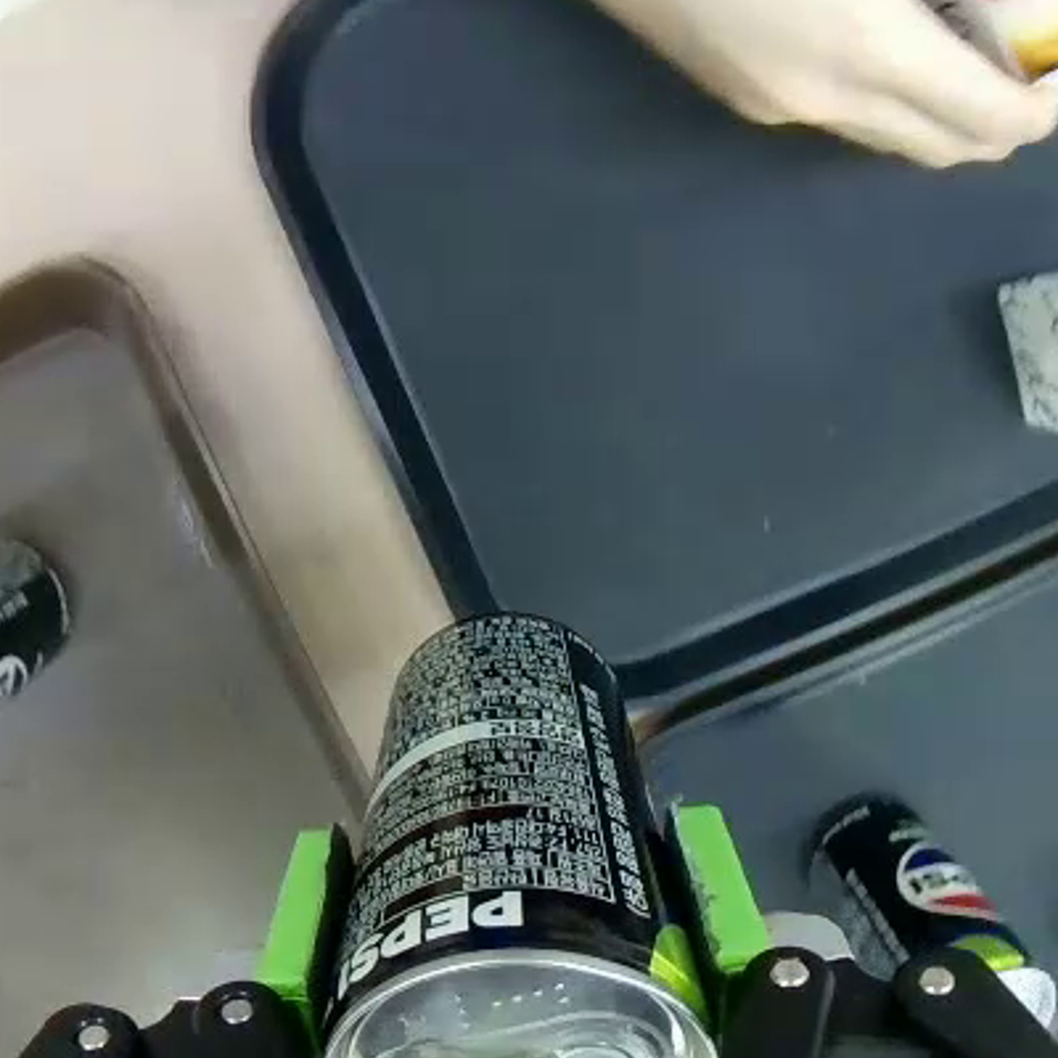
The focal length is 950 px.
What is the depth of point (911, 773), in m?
0.35
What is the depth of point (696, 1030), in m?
0.10
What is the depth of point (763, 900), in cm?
36.3
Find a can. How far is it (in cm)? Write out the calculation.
Position in the image: (495, 757)
Edges: (350, 901), (667, 901)
Size in pixels = 667 - 350 = 317 px
True size ≈ 4.1 cm
Depth = focal length × true size / size in pixels = 950 × 4.1 / 317 = 12.3 cm
